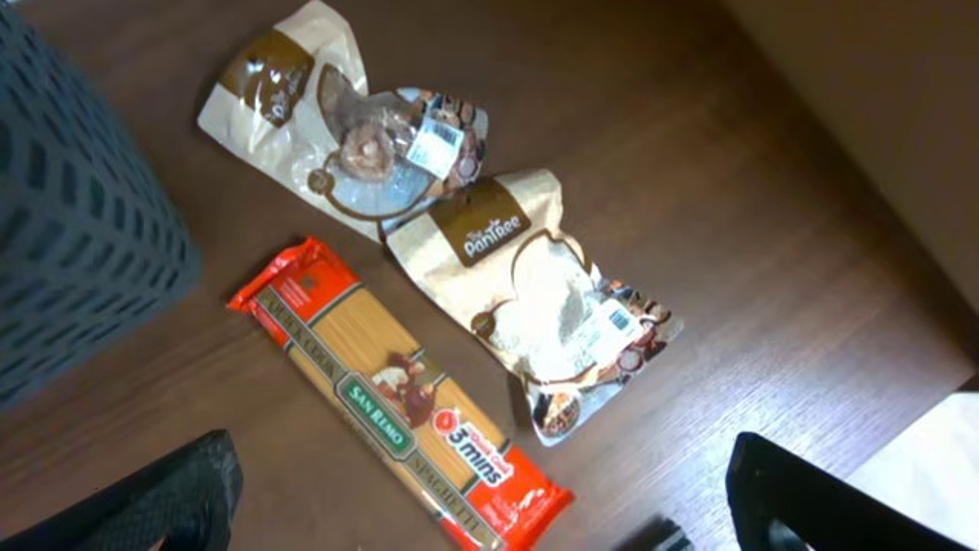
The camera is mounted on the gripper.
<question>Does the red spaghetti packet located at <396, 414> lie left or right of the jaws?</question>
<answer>I'm going with left.</answer>
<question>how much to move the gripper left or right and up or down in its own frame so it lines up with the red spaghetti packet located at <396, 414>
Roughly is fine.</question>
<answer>It's 0.07m left and 0.19m down.</answer>
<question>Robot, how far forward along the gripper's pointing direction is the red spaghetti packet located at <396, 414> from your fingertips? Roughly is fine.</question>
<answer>0.24m along the approach axis.</answer>
